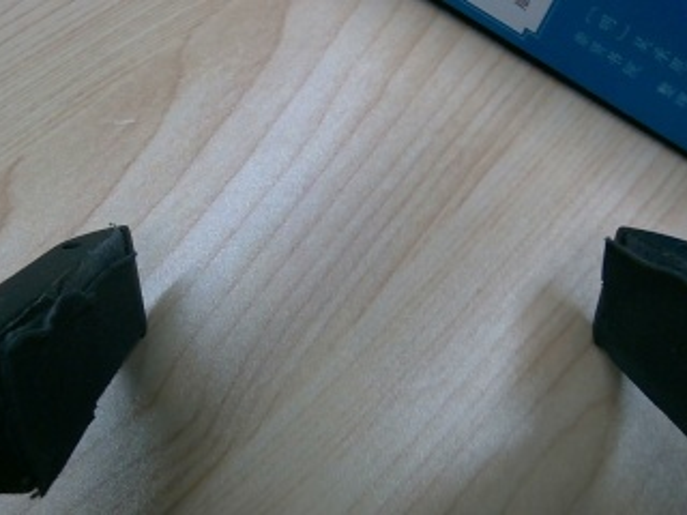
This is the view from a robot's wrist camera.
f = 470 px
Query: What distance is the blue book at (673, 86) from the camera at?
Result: 0.102m
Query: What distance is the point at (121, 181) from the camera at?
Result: 0.107m
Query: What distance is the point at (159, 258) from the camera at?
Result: 0.100m
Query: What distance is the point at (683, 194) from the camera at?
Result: 0.109m
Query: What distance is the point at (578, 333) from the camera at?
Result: 0.096m
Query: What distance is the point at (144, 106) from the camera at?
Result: 0.115m
